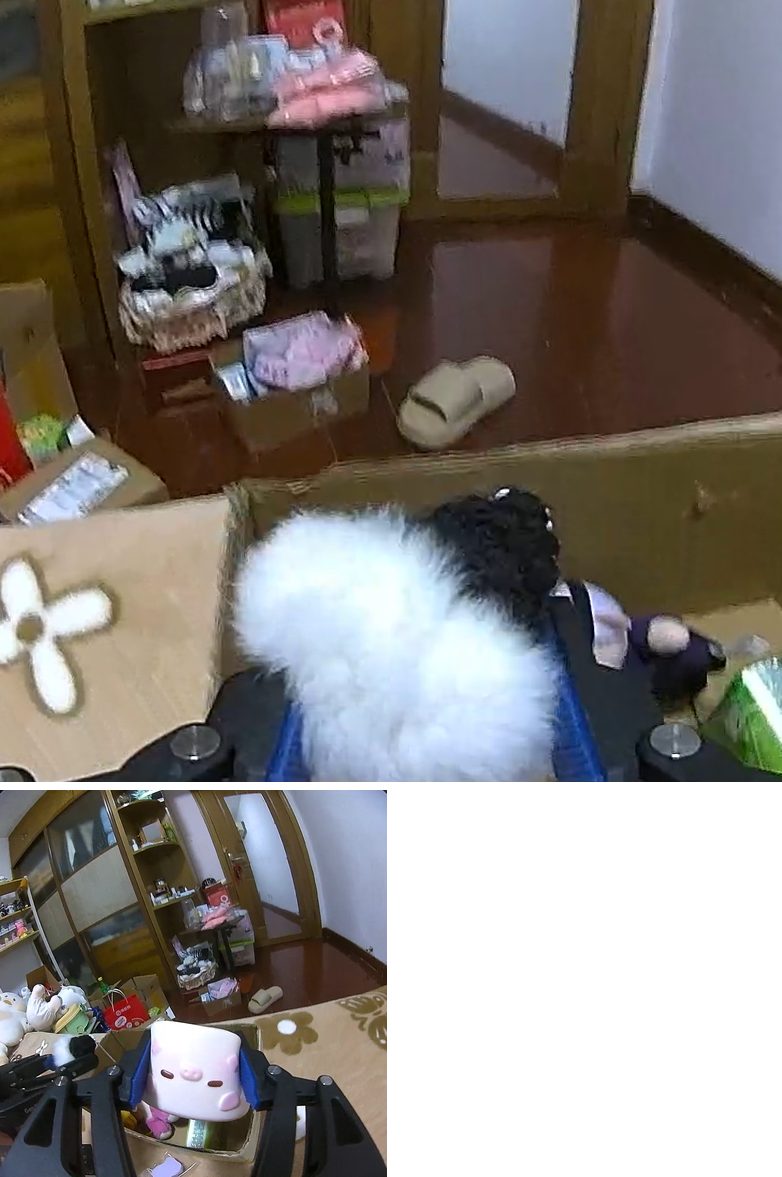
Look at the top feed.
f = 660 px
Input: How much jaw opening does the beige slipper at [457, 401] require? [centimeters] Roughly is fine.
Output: 11 cm
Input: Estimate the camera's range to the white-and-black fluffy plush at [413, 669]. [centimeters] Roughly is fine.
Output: 8 cm
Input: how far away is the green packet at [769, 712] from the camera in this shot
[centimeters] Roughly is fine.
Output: 19 cm
